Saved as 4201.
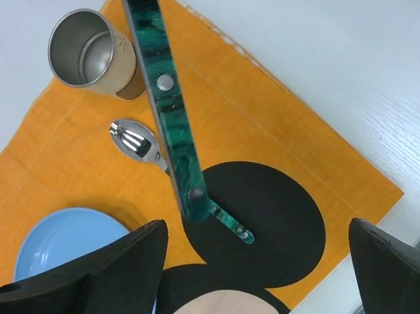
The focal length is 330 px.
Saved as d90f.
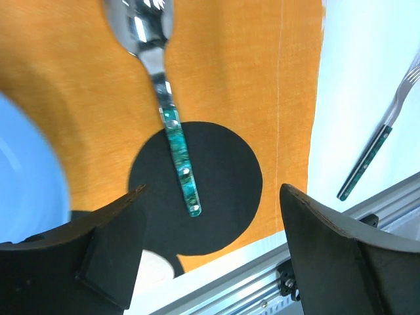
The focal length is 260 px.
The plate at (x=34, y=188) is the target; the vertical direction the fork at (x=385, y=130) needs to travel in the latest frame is down.
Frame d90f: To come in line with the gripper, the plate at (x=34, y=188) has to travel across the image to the right.
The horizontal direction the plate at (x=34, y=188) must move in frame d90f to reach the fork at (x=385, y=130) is right.
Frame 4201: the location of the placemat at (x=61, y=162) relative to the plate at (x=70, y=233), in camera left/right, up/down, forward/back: 20 mm left, 90 mm up and 13 mm forward
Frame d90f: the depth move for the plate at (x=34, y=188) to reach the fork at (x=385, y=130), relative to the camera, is farther
